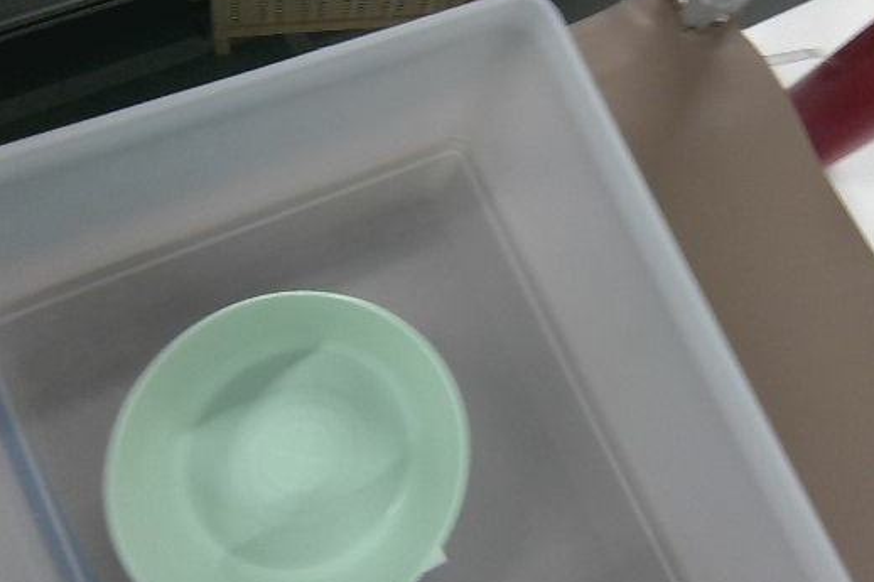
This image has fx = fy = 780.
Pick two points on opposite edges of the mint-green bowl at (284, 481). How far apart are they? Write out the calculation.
Physical size ≈ 12.4 cm
Edge pixels: (105, 469), (466, 469)
Size in pixels = 466 - 105 = 361 px
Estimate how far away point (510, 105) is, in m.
0.33
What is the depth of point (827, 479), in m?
0.39
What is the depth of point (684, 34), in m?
0.43
